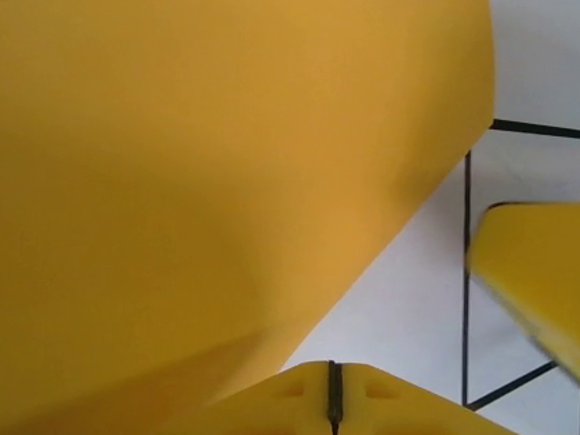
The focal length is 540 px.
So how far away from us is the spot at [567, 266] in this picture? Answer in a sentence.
The z-distance from the camera to the spot at [567, 266] is 0.098m.
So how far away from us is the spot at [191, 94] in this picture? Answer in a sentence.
The z-distance from the camera to the spot at [191, 94] is 0.105m.
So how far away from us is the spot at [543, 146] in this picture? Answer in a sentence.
The z-distance from the camera to the spot at [543, 146] is 0.211m.
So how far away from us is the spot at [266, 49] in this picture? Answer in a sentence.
The z-distance from the camera to the spot at [266, 49] is 0.118m.
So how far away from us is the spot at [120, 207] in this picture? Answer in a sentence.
The z-distance from the camera to the spot at [120, 207] is 0.095m.
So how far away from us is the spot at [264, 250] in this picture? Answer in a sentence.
The z-distance from the camera to the spot at [264, 250] is 0.123m.
